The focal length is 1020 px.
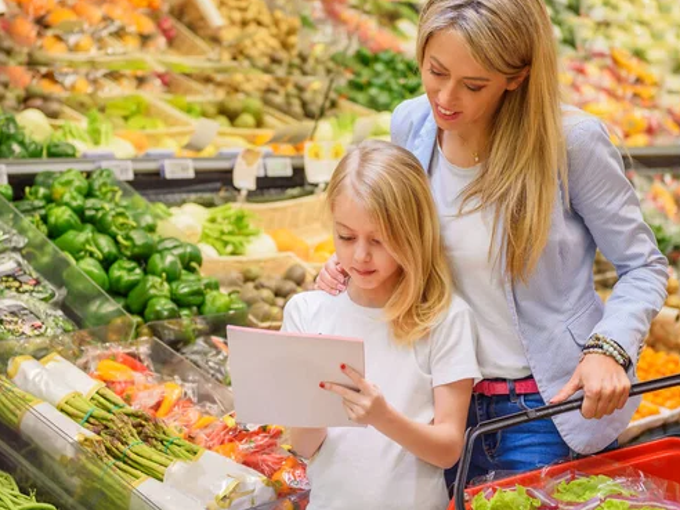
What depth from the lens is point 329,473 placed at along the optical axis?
7.68 ft

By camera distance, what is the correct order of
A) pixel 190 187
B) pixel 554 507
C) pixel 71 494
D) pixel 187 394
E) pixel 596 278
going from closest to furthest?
pixel 554 507
pixel 71 494
pixel 187 394
pixel 190 187
pixel 596 278

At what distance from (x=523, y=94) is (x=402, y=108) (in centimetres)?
40

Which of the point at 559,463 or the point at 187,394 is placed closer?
the point at 559,463

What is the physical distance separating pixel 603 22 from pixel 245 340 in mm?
5115

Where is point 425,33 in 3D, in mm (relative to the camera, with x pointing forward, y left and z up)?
(2245, -188, 489)

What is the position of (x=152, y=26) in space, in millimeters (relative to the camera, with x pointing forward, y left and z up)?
(4635, 858, 1045)

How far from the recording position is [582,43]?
6481 millimetres

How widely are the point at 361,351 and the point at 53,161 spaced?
2.81 metres

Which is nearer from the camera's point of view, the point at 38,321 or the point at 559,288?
the point at 559,288

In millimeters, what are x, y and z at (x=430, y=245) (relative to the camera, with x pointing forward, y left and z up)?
(2290, -204, 22)

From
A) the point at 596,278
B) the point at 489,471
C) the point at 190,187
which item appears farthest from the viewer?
the point at 596,278

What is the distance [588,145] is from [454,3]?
44cm

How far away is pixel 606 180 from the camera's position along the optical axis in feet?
7.50

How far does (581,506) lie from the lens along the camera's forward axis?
6.42 feet

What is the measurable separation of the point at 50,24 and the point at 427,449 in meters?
2.96

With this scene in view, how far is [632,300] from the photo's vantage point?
2.25 m

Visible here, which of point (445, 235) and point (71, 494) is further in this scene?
point (71, 494)

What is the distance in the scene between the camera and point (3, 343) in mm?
3297

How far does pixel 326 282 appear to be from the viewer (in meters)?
2.45

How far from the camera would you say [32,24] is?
4308mm

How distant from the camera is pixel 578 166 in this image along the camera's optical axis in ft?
7.53

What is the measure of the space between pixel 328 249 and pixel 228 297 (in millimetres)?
906
